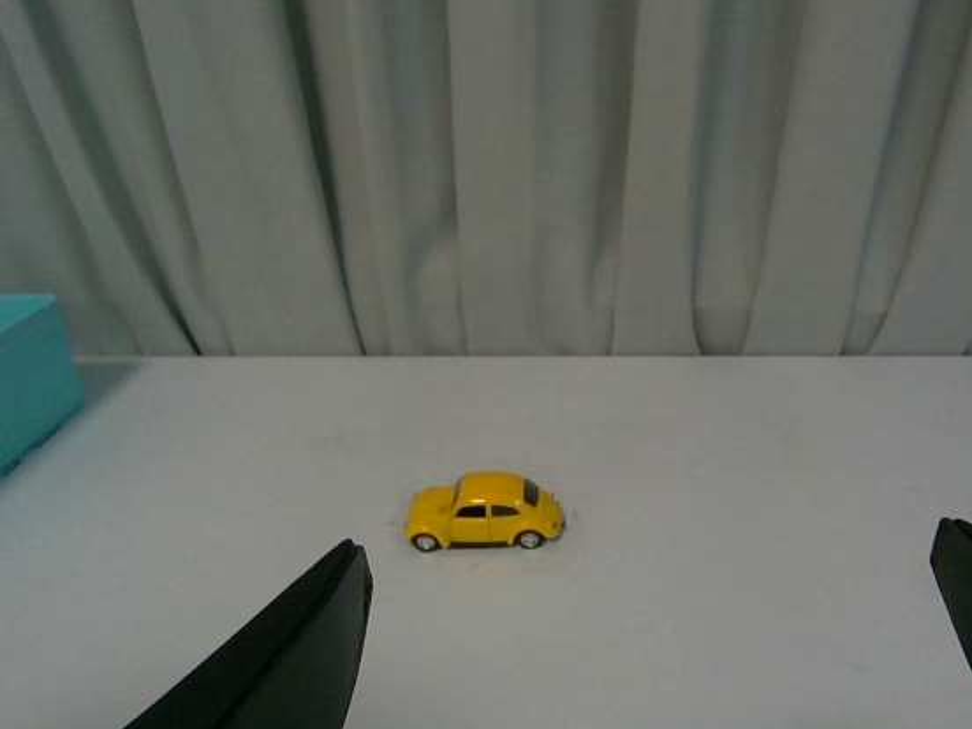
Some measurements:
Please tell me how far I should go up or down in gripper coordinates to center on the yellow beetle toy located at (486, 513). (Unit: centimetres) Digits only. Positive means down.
21
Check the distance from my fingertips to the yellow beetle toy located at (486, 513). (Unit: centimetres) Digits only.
34
